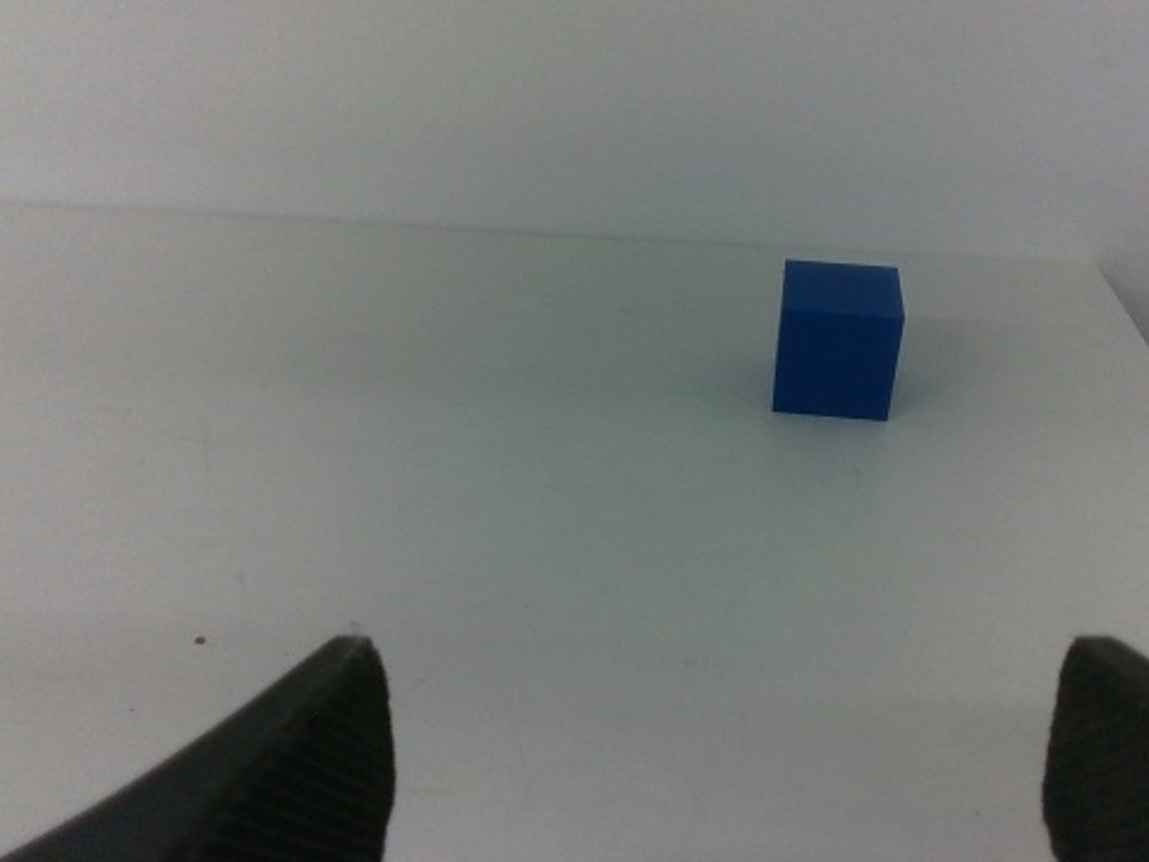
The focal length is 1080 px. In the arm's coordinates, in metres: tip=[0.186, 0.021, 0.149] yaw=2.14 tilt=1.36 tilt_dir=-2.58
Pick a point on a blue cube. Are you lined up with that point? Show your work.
Blue cube: at (841, 300)
Where the gripper would land if lowered straight down: below the image
Error right in the image ≈ 0.071 m
Error up in the image ≈ 0.325 m
Image right, in the arm's axes = (cos(yaw), sin(yaw)) = (cos(2.14), sin(2.14)) = (-0.539, 0.842)
Image up, in the arm's axes = (-sin(yaw), cos(yaw)) = (-0.842, -0.539)
Move = error right × image right + error up × image up = 0.071 × (-0.539, 0.842) + 0.325 × (-0.842, -0.539) = (-0.312, -0.115) m
New position = tip + move = (0.186, 0.021) + (-0.312, -0.115) = (-0.126, -0.094) m
Length of the move = √((-0.312)² + (-0.115)²) = 0.333 m
Lined up (within 0.02 m)? 0.333 ≥ 0.02, so no
